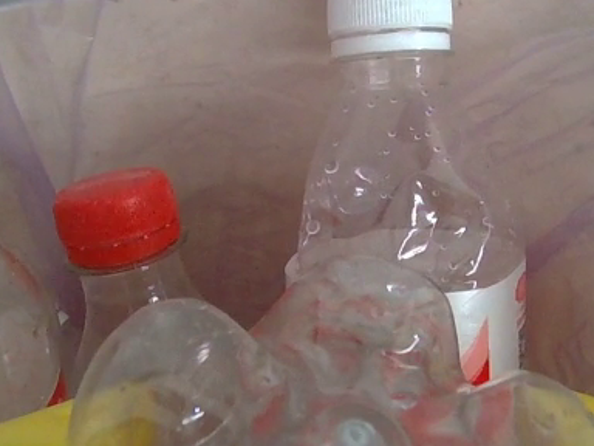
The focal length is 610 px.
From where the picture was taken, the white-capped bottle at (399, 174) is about 15 cm away.
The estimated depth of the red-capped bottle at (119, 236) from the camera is 15 cm.
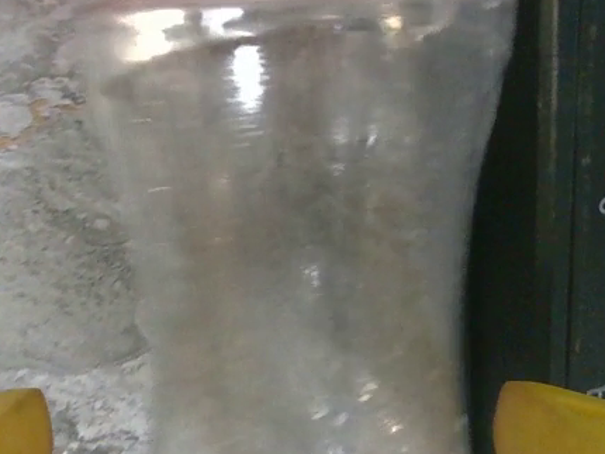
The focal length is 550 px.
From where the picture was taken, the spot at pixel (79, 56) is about 10 cm away.
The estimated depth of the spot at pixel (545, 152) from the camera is 9 cm.
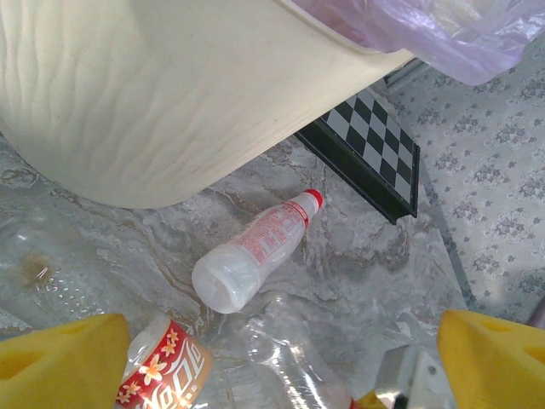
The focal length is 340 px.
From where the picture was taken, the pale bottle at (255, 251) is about 30 cm away.
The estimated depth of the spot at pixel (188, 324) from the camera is 30 cm.
